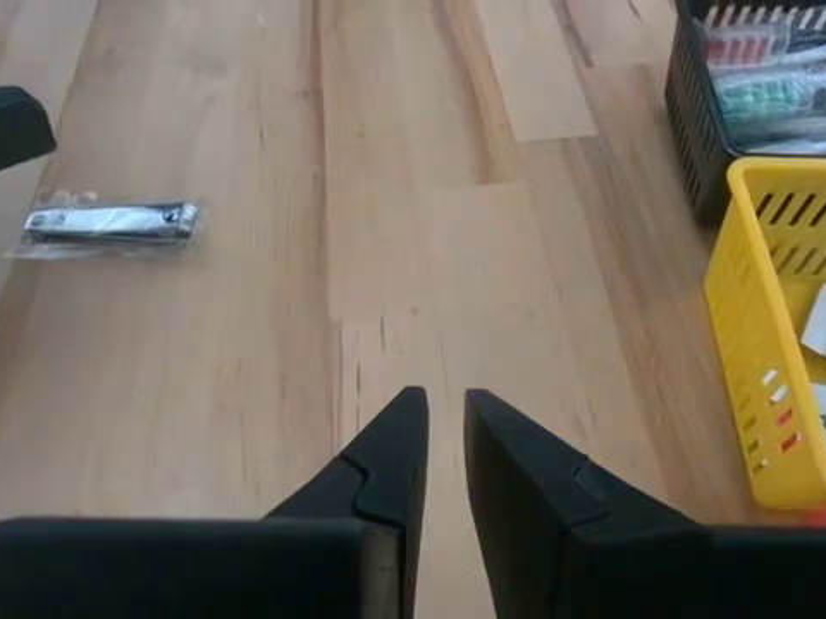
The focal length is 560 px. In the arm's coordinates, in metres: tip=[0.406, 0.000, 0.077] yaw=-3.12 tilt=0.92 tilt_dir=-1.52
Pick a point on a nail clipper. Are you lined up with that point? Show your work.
Nail clipper: pixel (114, 219)
Spot straight below the gripper: (446, 509)
Offset right in the image ≈ -0.138 m
Offset up in the image ≈ 0.119 m
Image right, in the arm's axes = (cos(yaw), sin(yaw)) = (cos(-3.12), sin(-3.12)) = (-1.000, -0.022)
Image up, in the arm's axes = (-sin(yaw), cos(yaw)) = (0.022, -1.000)
Move = offset right × image right + offset up × image up = -0.138 × (-1.000, -0.022) + 0.119 × (0.022, -1.000) = (0.141, -0.116) m
Goal = tip + move = (0.406, 0.000) + (0.141, -0.116) = (0.547, -0.116) m
Distance to move = √(0.141² + (-0.116)²) = 0.183 m
Lined up (within 0.02 m)? 0.183 ≥ 0.02, so no
